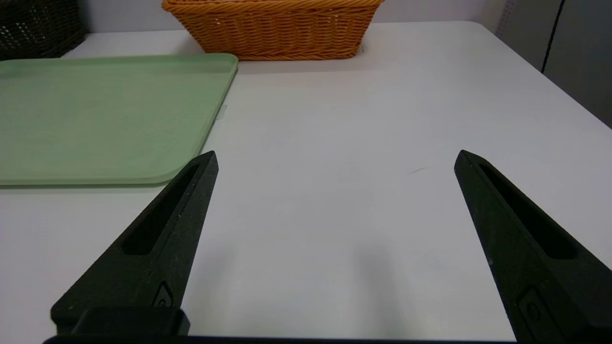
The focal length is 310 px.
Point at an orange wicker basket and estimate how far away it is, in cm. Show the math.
Position in the image: (254, 29)
Edges: (187, 30), (366, 30)
Size in pixels = 366 − 187 = 179 px
Physical size ≈ 24.4 cm
Distance from the camera = focal length × physical size ÷ size in pixels = 310 × 24.4 ÷ 179 = 42.3 cm
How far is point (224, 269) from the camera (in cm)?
20.4
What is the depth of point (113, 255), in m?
0.069
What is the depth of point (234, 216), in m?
0.237
